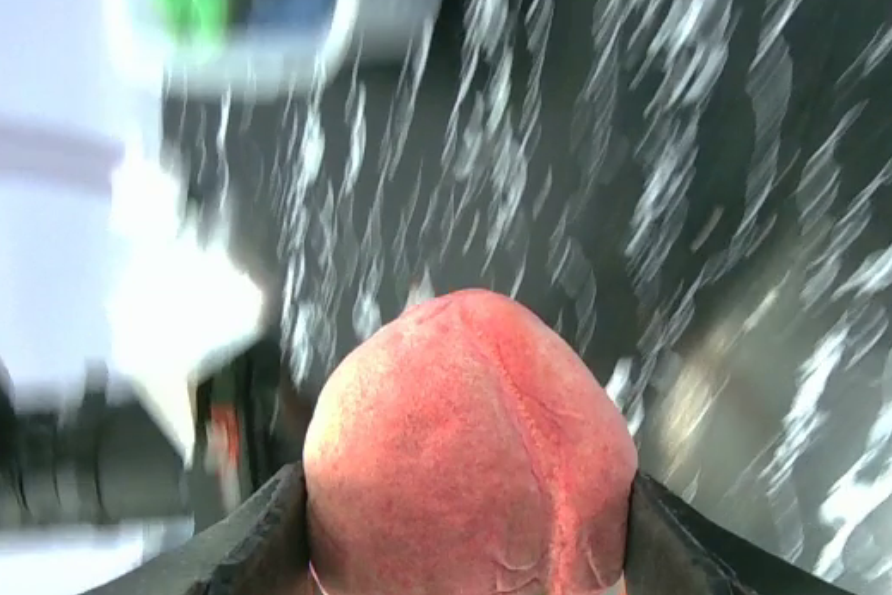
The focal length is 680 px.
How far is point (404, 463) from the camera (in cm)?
11.8
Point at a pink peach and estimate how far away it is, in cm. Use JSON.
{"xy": [468, 465], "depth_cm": 11.7}
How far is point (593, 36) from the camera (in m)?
0.362
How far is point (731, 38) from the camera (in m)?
0.318
